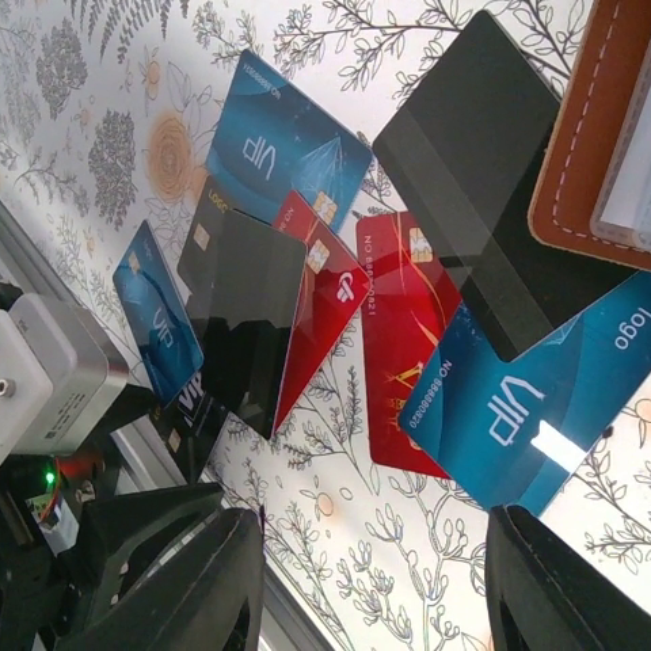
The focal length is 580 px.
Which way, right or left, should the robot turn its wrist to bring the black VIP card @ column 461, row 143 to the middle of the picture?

right

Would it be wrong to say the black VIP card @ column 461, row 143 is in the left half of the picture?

yes

